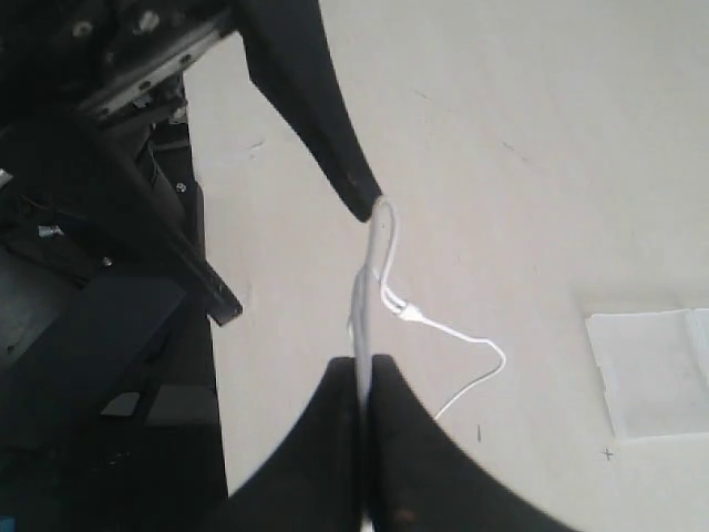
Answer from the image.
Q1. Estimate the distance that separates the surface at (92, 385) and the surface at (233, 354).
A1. About 141 mm.

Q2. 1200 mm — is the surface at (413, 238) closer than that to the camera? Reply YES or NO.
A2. YES.

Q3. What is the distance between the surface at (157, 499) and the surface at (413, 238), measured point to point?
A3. About 340 mm.

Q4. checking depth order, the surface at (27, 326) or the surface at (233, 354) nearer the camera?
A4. The surface at (233, 354).

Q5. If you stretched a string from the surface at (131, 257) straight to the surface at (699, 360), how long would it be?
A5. About 526 mm.

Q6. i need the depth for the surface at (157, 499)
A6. About 495 mm.

